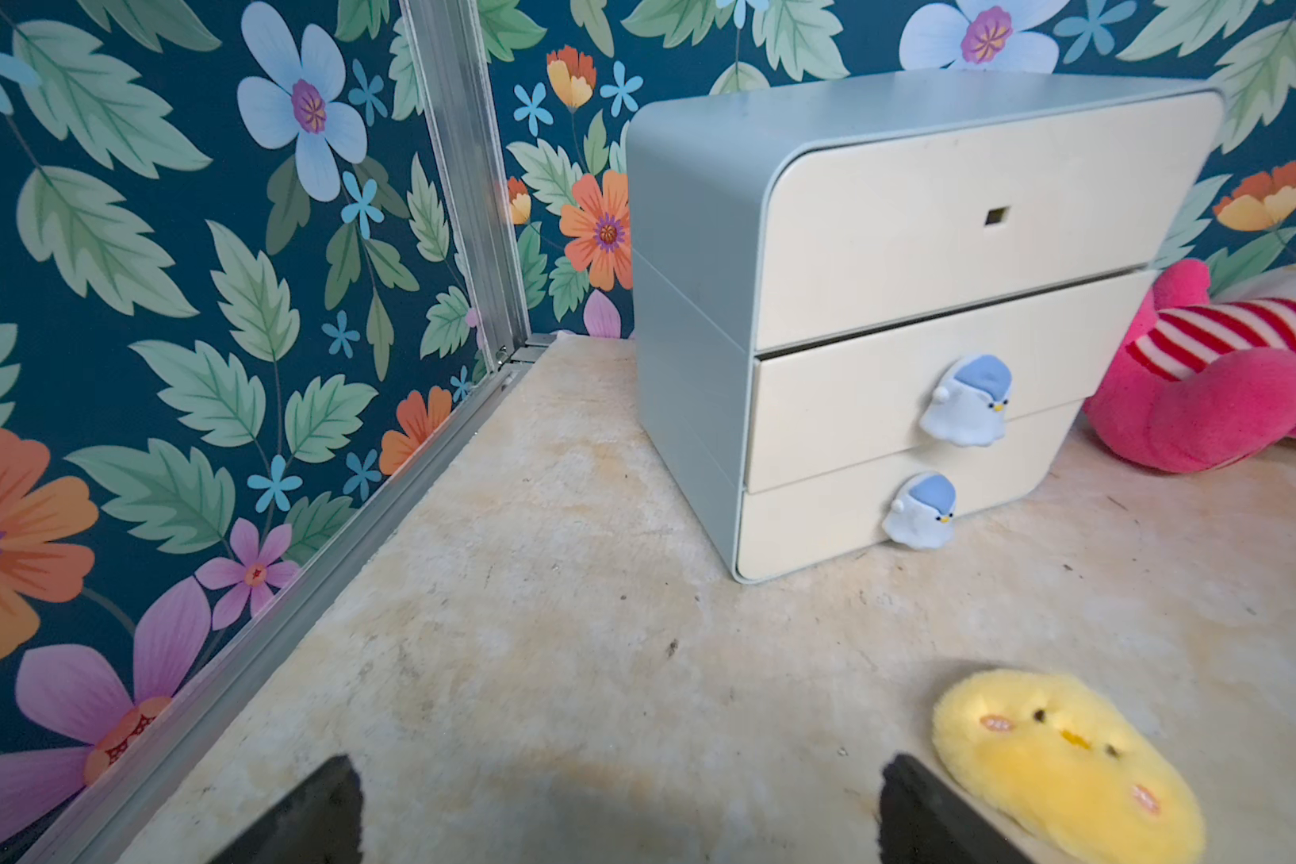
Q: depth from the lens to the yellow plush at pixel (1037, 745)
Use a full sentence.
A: From the lens, the yellow plush at pixel (1037, 745) is about 162 millimeters away.
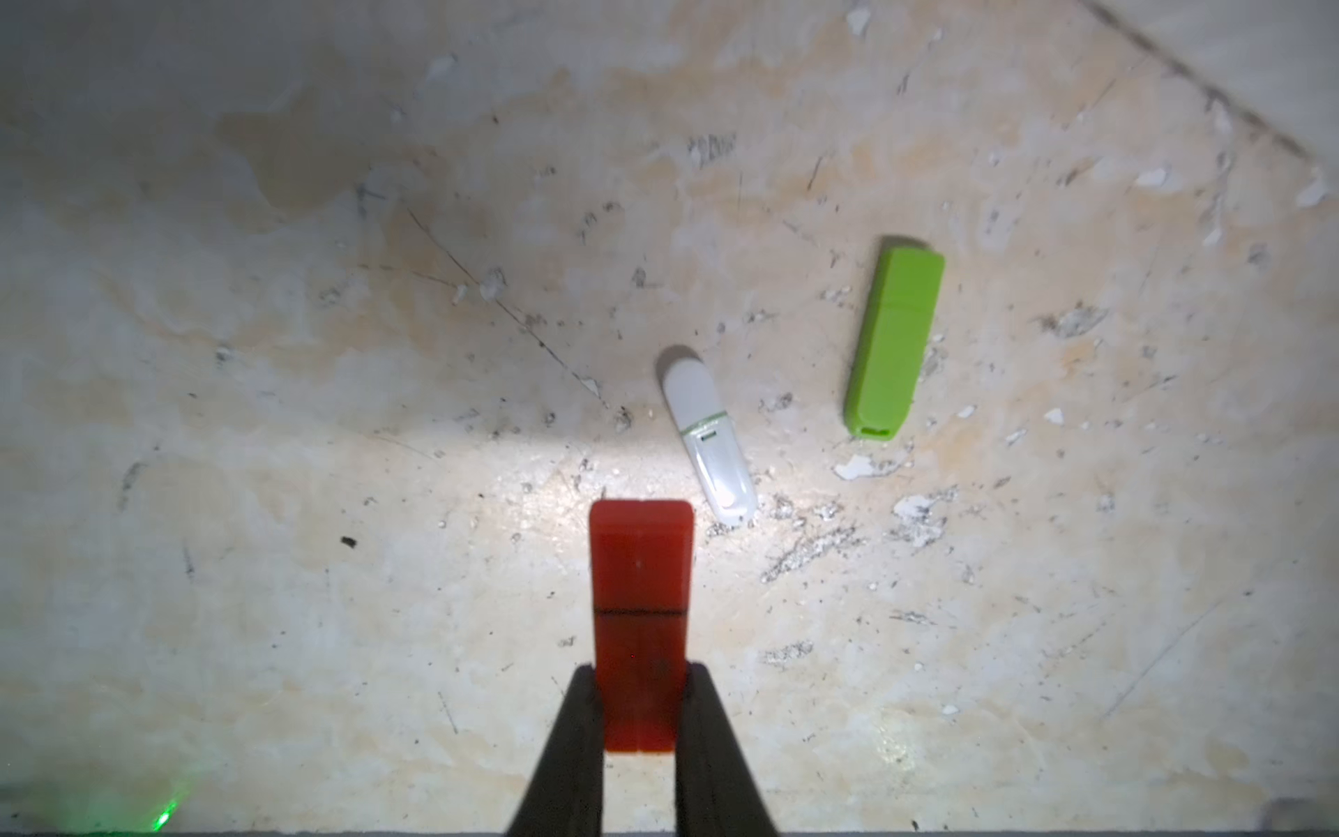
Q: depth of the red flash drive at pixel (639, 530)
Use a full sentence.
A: From the lens, the red flash drive at pixel (639, 530) is about 70 millimeters away.
